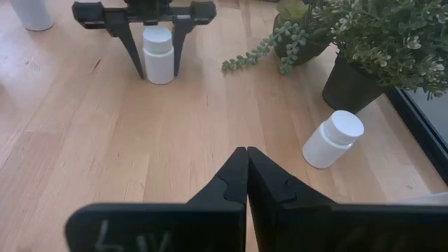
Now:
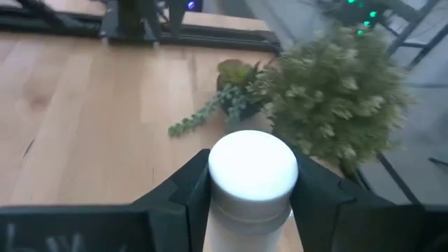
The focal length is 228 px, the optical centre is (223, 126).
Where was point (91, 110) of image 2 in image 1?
hidden
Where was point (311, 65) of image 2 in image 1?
out of view
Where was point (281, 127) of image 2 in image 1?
[353, 43]
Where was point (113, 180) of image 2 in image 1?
[170, 100]
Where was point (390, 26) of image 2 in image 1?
out of view
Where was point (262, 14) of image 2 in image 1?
out of view
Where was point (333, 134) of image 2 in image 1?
[418, 46]
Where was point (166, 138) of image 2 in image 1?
[221, 73]
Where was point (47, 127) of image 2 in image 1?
[112, 51]
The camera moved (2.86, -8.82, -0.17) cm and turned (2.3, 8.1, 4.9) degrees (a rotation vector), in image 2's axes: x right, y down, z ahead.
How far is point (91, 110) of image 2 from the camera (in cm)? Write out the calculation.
Same point in image 1: hidden, so can't triangulate
Estimated depth ~ 37.2 cm
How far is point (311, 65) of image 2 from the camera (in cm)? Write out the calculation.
Same point in image 1: out of view, so can't triangulate
Estimated depth ~ 23.4 cm
